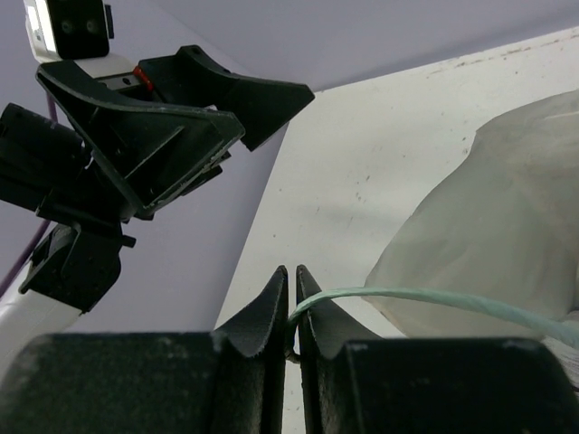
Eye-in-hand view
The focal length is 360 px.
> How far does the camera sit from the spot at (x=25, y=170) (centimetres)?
25.8 centimetres.
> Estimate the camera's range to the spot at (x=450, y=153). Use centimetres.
49.8 centimetres.
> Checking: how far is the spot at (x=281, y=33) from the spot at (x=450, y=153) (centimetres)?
39.2 centimetres.
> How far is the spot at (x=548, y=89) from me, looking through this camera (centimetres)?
42.2 centimetres.
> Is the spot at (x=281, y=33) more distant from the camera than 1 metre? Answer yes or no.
No.
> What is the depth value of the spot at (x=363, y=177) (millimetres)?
612 millimetres.
